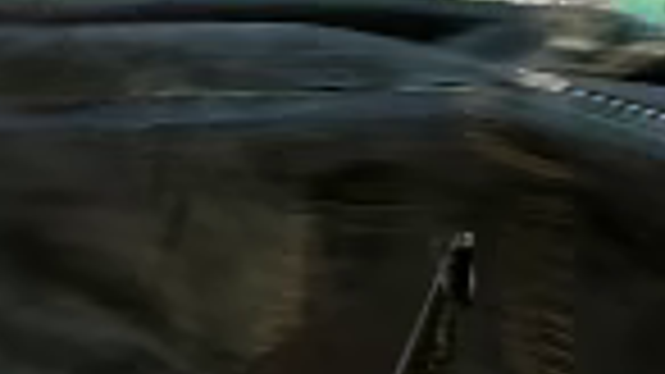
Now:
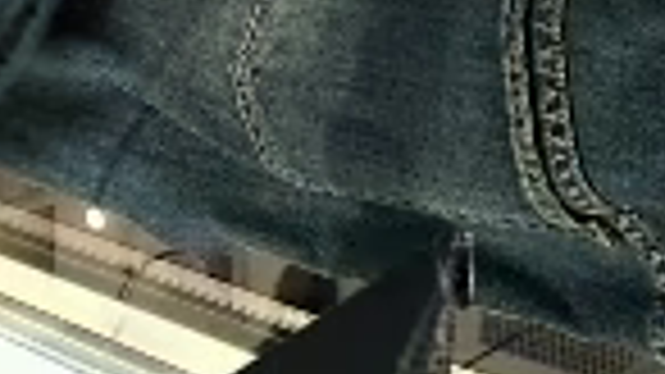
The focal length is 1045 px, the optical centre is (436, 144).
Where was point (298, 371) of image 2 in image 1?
on the gripper
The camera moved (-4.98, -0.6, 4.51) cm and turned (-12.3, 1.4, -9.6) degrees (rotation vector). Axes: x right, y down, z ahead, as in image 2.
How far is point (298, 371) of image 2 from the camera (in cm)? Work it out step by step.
Same point in image 1: it moves with the camera, so can't triangulate
Estimated depth ~ 11.7 cm
